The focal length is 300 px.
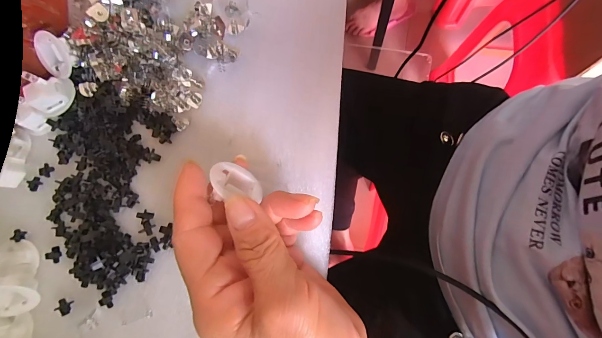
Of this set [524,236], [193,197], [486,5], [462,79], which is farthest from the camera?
[486,5]

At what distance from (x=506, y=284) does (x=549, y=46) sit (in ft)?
1.657

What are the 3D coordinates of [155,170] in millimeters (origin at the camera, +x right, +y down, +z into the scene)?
(-104, 1, 215)

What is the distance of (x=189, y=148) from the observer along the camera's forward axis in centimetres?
21.8

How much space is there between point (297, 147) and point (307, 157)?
0.035ft

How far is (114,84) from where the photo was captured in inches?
9.02

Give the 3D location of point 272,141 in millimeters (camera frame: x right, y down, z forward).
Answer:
(-21, -20, 217)

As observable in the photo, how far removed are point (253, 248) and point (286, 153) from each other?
0.087 meters

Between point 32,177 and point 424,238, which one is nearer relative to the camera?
point 32,177

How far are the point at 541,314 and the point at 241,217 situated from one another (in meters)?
0.226

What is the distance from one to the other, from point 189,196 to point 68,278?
11.4 cm

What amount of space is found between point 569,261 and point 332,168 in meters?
0.166

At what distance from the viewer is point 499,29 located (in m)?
0.675

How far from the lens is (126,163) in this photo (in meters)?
0.218

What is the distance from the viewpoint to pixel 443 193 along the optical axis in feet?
0.952

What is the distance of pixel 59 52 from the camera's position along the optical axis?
22.0 cm

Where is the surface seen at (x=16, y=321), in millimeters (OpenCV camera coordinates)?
(-182, 98, 192)

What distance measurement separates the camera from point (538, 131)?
24.7cm

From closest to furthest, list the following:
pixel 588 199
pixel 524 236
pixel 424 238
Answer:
pixel 588 199 → pixel 524 236 → pixel 424 238

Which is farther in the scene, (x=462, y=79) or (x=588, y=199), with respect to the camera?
(x=462, y=79)

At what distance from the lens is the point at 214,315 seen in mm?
135

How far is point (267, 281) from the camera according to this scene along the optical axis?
0.132 m

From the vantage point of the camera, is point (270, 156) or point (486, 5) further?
point (486, 5)
